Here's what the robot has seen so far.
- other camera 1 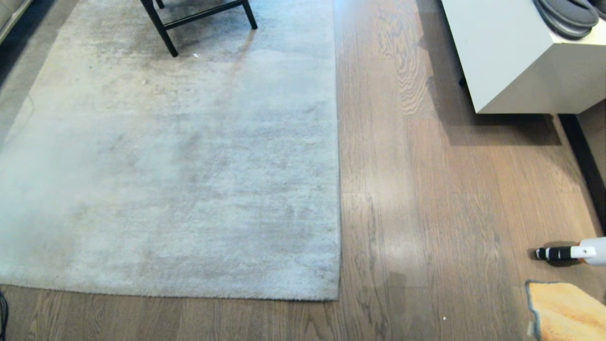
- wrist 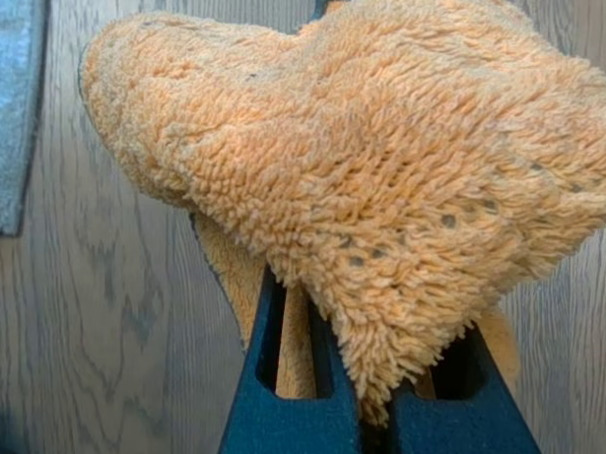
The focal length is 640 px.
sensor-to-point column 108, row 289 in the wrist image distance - 0.614 m
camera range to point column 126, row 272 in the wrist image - 0.615 m
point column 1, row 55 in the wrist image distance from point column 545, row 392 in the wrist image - 0.631 m
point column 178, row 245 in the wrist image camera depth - 0.615 m
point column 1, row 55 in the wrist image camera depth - 0.619 m
